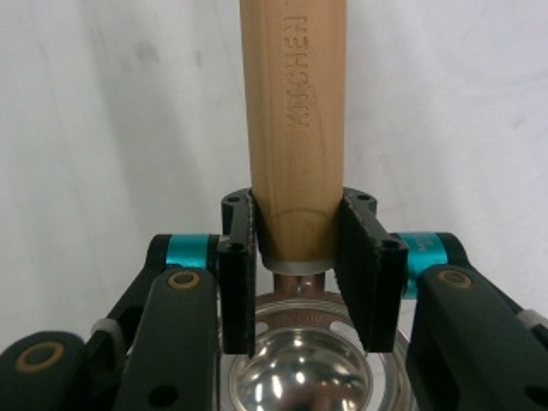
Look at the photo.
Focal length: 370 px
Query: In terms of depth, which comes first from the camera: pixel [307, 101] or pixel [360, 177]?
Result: pixel [307, 101]
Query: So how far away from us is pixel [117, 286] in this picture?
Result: around 13.5cm
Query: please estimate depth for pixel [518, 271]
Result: around 14.0cm
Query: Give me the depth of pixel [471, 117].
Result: around 14.6cm
